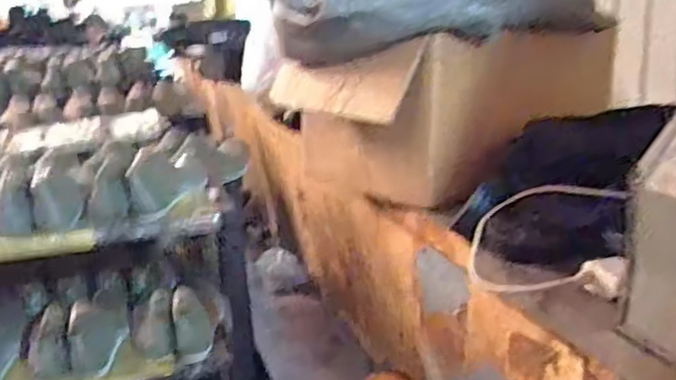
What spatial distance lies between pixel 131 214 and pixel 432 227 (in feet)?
1.391

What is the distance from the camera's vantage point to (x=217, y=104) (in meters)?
2.580

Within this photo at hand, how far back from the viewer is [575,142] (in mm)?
789

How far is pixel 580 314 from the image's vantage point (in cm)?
68.1

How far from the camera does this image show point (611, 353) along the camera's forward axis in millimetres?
639

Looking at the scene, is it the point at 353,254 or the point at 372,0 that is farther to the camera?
the point at 353,254

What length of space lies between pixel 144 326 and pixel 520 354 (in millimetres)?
538

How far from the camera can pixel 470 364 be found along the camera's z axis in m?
0.885

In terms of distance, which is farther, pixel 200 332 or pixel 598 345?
pixel 200 332

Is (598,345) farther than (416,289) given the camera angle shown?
No

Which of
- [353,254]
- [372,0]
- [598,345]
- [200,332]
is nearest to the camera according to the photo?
[598,345]

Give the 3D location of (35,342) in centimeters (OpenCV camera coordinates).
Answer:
(-44.4, 22.3, 92.8)

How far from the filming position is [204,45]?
8.160ft

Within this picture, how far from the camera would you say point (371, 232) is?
3.832 feet

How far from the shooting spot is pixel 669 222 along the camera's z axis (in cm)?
55.2

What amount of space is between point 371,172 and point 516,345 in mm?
392

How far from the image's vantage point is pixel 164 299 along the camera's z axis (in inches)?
39.40

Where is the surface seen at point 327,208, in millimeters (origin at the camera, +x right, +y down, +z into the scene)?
(-27, 40, 1408)

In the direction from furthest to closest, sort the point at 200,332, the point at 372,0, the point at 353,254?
the point at 353,254 → the point at 200,332 → the point at 372,0

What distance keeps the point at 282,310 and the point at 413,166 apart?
1.742 feet

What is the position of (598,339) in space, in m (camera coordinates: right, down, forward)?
(0.242, 0.142, 0.656)

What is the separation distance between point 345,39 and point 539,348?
18.00 inches

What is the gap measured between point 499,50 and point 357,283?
1.712 ft
